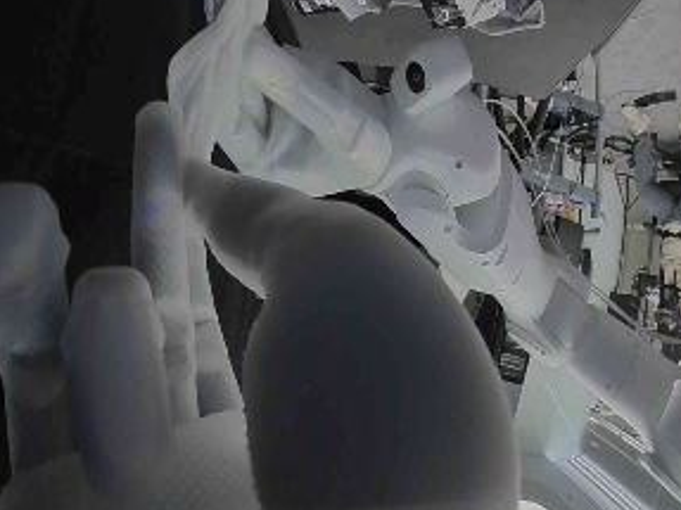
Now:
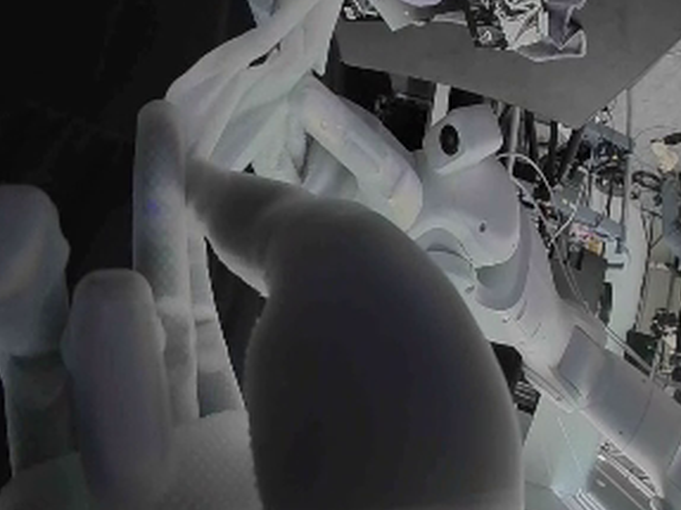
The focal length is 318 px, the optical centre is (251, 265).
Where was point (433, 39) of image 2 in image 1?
[390, 24]
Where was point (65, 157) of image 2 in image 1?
[29, 179]
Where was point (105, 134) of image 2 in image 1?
[68, 151]
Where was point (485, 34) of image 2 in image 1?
[441, 14]
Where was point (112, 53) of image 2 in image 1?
[71, 70]
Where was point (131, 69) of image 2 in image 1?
[91, 84]
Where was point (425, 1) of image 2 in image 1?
out of view
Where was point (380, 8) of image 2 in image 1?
out of view
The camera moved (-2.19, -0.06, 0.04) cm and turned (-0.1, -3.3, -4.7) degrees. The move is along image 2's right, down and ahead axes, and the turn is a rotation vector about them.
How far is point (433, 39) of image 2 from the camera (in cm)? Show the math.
Match in image 1: (390, 24)
Lens distortion: too large to triangulate
Estimated depth: about 51.3 cm
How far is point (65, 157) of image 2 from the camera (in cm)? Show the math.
Match in image 1: (29, 179)
Lens distortion: too large to triangulate
Estimated depth: about 47.3 cm
